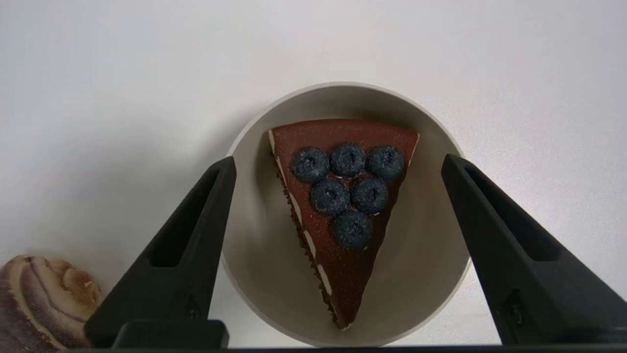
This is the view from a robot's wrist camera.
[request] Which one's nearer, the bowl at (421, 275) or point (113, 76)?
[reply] the bowl at (421, 275)
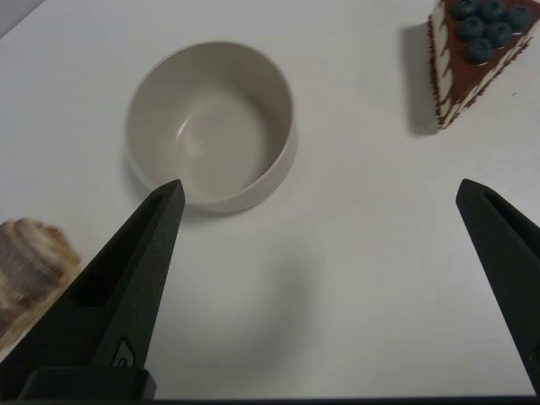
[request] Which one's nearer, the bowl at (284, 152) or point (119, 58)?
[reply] the bowl at (284, 152)
